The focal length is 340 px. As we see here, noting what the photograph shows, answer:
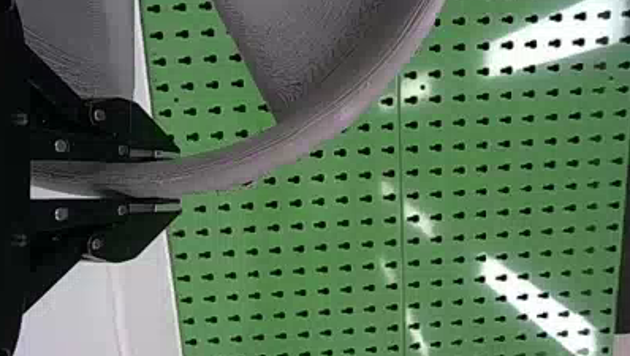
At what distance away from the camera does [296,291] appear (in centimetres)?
73.6

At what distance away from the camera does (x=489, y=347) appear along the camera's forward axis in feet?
2.486

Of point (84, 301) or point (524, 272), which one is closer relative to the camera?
point (84, 301)

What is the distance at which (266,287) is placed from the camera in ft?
2.408

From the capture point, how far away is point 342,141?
27.66 inches

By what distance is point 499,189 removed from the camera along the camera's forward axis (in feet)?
2.367

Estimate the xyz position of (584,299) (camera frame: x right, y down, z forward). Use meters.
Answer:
(0.604, 0.273, 0.751)

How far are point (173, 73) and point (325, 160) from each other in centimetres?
34.8

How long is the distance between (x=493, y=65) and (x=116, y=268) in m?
0.782

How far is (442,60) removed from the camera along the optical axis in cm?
68.7

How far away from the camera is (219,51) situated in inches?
26.47

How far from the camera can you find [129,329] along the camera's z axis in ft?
1.785

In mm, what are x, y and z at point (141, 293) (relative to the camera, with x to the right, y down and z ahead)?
(-303, 202, 593)

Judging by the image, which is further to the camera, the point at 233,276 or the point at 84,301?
the point at 233,276

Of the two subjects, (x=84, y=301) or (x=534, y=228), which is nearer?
(x=84, y=301)

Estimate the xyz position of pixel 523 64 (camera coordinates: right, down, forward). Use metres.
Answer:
(0.426, -0.234, 0.692)

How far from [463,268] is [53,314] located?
71.5 centimetres

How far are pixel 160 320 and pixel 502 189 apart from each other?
747mm

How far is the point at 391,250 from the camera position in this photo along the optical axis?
729 mm

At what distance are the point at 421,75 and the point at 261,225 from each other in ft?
1.477

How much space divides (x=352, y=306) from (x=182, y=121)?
20.74 inches
